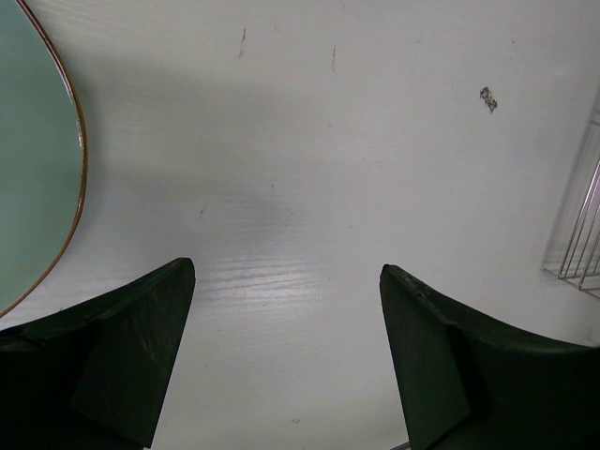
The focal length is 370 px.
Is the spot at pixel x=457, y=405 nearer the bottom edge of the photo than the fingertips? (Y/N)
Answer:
Y.
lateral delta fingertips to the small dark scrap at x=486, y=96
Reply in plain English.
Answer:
Seen from the wrist camera, the small dark scrap at x=486, y=96 is offset from the fingertips by 6.8 inches to the right.
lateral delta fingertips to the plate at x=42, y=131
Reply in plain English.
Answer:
Seen from the wrist camera, the plate at x=42, y=131 is offset from the fingertips by 4.4 inches to the left.
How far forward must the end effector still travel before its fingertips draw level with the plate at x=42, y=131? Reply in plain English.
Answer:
The approach depth from the fingertips to the plate at x=42, y=131 is about 2.2 inches.
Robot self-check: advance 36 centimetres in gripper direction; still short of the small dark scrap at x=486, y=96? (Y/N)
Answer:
N
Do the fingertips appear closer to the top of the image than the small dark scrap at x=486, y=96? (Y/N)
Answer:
N.
